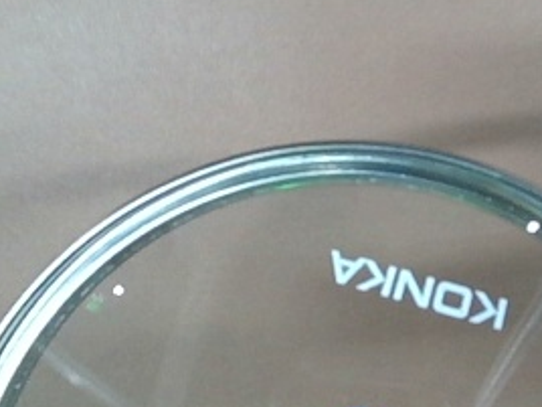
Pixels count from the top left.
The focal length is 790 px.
how far away is the lid @ 346,355 from the camera in this shot
[cm] No need to be exact. Tell me briefly. Answer: It's roughly 29 centimetres from the lens.
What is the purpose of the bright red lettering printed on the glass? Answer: The lettering is white, and it shows a brand name.
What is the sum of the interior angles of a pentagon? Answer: The interior angles of a pentagon add up to 540 degrees.
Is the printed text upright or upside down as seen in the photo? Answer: Upside down.
What distance separates the spot at pixel 213,363 from the camera? [cm] No need to be exact. Tell me briefly. Answer: The depth is 30 centimetres.
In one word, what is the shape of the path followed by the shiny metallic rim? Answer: Curved
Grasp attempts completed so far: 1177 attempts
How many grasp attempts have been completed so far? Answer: 1177 attempts.
Is the spot at pixel 237,320 less than 60 centimetres out from the lens? Answer yes or no. Answer: yes
